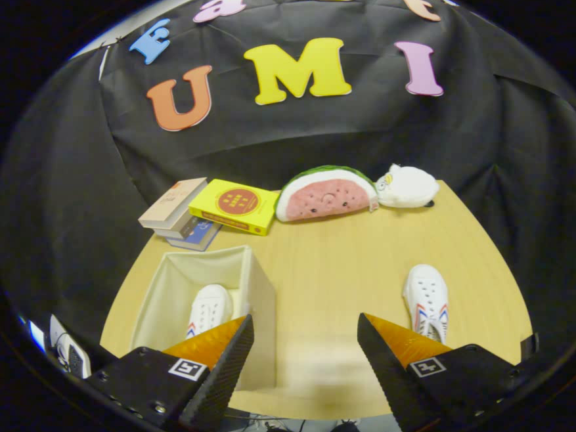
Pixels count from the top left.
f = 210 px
the white plush @ column 408, row 186 compared to the yellow box @ column 235, row 206, nearer:
white plush
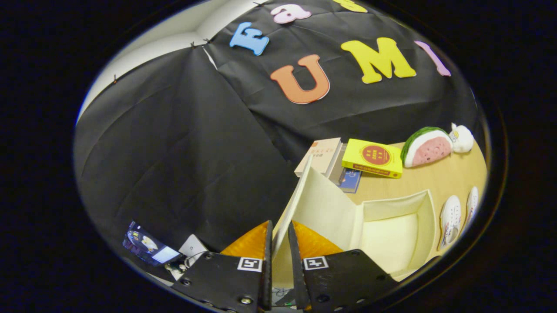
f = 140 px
the spot at column 293, row 177 compared to the spot at column 259, row 127, nearer:
spot at column 259, row 127
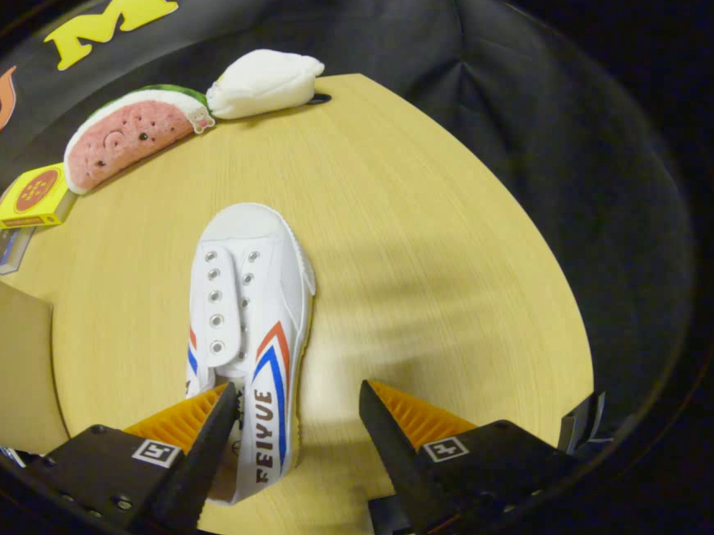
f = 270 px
the white canvas shoe @ column 248, row 315 compared to the white plush @ column 264, row 82, nearer:
white canvas shoe
